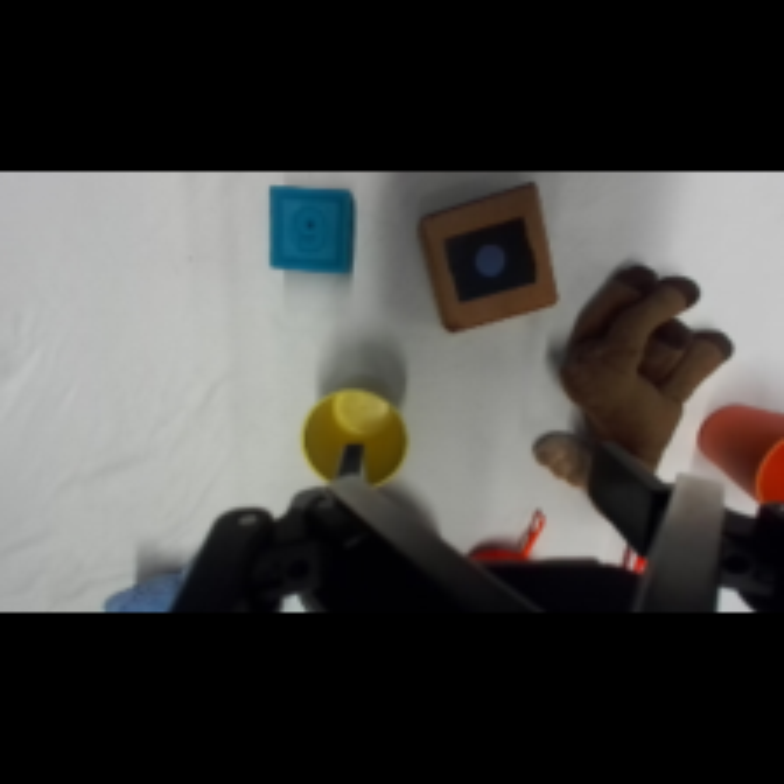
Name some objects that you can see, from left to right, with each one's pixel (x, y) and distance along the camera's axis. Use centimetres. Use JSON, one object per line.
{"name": "blue square block", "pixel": [313, 229], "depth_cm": 30.0}
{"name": "brown wooden box", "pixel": [456, 316], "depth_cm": 32.6}
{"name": "red plastic object", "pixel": [484, 554], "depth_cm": 41.8}
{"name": "brown glove", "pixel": [631, 369], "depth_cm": 32.0}
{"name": "orange cup", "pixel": [747, 442], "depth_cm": 33.7}

